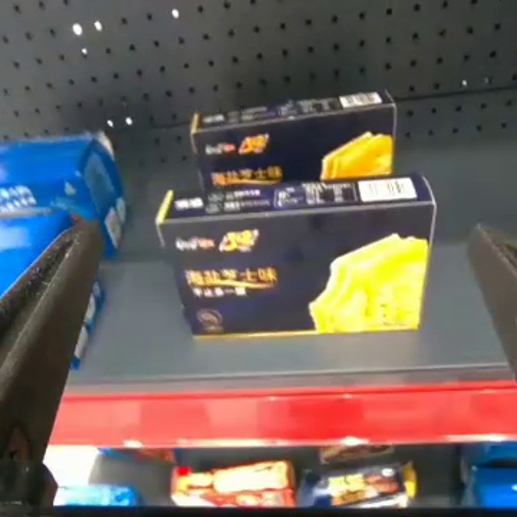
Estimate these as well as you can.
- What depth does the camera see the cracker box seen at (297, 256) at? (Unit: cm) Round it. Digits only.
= 29
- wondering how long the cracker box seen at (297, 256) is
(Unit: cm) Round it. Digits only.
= 16
